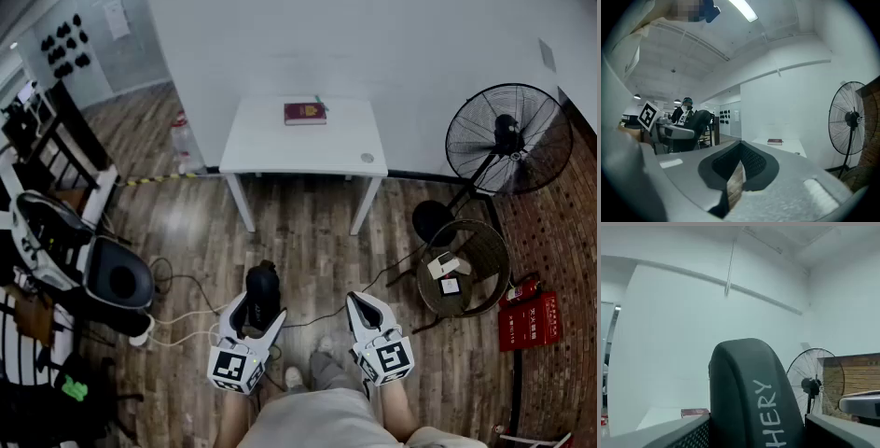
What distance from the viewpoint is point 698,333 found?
4.226ft

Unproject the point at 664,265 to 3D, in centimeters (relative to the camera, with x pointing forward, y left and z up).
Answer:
(121.6, 77.4, 73.6)

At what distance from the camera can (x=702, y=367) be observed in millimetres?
1238

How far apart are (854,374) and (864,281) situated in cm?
125.2

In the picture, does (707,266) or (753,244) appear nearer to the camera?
(707,266)

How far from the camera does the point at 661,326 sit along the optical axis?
115.6cm

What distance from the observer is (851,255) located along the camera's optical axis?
1468 millimetres

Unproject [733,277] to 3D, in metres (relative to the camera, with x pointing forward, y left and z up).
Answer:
(1.509, 0.094, 0.690)

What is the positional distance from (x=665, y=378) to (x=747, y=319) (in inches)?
41.35

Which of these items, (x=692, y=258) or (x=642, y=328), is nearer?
(x=642, y=328)

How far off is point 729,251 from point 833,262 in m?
1.626

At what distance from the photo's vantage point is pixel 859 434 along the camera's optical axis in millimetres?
51

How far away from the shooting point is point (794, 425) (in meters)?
0.084

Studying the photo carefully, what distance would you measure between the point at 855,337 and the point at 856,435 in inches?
72.68

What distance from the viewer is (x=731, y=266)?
152.3 centimetres

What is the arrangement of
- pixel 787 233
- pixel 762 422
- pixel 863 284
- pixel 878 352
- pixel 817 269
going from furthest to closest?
pixel 817 269 > pixel 787 233 > pixel 863 284 > pixel 878 352 > pixel 762 422

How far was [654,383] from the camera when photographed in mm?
1035

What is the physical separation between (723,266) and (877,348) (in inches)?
78.94

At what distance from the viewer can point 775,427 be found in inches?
3.18

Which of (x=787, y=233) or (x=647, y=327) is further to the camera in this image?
(x=787, y=233)

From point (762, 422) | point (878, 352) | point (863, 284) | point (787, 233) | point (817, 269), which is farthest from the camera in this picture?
point (817, 269)

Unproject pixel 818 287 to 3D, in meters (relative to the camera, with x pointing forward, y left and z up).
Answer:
(1.944, -1.258, 0.859)

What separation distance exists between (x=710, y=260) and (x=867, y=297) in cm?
194.2
